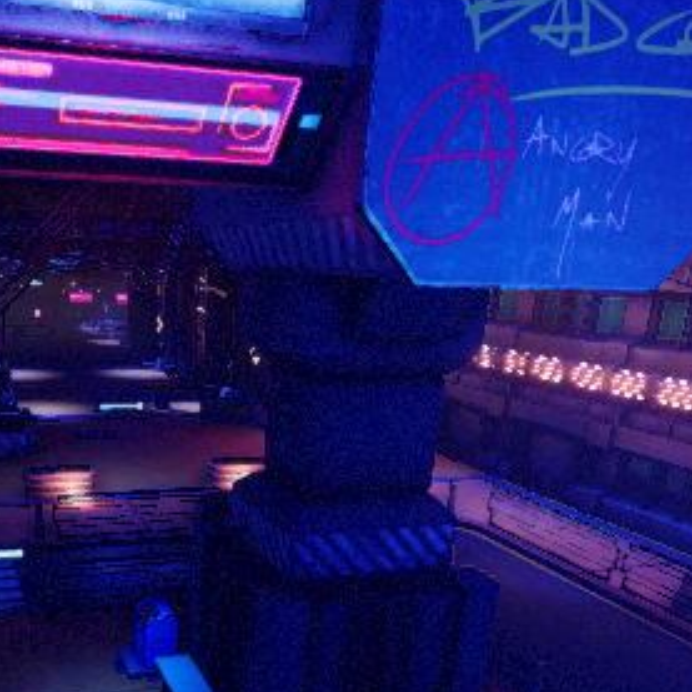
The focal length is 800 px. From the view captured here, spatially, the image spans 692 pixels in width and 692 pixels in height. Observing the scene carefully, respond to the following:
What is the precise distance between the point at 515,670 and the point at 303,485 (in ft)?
22.8

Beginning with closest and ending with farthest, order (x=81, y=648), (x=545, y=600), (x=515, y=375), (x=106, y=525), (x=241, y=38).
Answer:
(x=241, y=38)
(x=81, y=648)
(x=545, y=600)
(x=106, y=525)
(x=515, y=375)

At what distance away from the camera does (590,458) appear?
2849 cm

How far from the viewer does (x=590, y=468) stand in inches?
1116

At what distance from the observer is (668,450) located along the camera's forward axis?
25.3 metres

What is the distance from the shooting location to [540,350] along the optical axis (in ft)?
99.0

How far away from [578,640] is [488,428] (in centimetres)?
1483

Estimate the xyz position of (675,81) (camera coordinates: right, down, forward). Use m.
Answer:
(3.32, -2.59, 10.23)

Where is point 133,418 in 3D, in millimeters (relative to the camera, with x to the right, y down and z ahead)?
(-10275, 3530, 37814)

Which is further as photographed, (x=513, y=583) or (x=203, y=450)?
(x=203, y=450)

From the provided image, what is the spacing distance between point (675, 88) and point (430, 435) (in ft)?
18.0

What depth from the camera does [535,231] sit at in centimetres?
966

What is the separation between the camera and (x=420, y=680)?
42.5ft

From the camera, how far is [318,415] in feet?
40.4

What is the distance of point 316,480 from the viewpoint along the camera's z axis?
12.4 m

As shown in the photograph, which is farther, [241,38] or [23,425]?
[23,425]

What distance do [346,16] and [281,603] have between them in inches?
293

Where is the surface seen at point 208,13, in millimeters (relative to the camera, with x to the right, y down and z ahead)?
(-1281, -2792, 7682)

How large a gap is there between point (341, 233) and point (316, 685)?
6.95m

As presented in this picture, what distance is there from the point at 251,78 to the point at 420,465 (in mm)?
6905

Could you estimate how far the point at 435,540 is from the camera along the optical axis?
13315 mm

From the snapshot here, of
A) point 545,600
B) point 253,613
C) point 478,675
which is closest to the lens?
point 253,613

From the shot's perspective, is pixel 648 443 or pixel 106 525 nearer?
pixel 106 525
